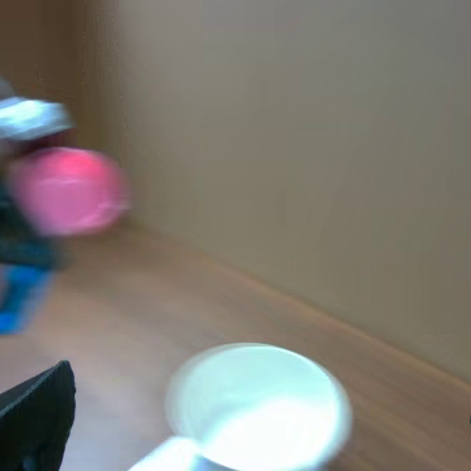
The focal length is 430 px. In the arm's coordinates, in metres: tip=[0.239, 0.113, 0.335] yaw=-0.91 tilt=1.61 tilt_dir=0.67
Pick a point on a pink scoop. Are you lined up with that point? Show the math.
Pink scoop: at (67, 181)
Where the gripper would land, going straight down: below the picture
Offset right in the picture: about -0.174 m
Offset up in the picture: about 0.257 m
Picture right, in the arm's axes = (cos(yaw), sin(yaw)) = (cos(-0.91), sin(-0.91)) = (0.614, -0.790)
Picture up, in the arm's axes = (-sin(yaw), cos(yaw)) = (0.790, 0.614)
Move = offset right * picture right + offset up * picture up = -0.174 * (0.614, -0.790) + 0.257 * (0.790, 0.614) = (0.096, 0.295) m
Target = tip + move = (0.239, 0.113) + (0.096, 0.295) = (0.335, 0.408) m
Length of the move = sqrt(0.096^2 + 0.295^2) = 0.310 m
Lined up (within 0.02 m)? 0.310 >= 0.02, so no
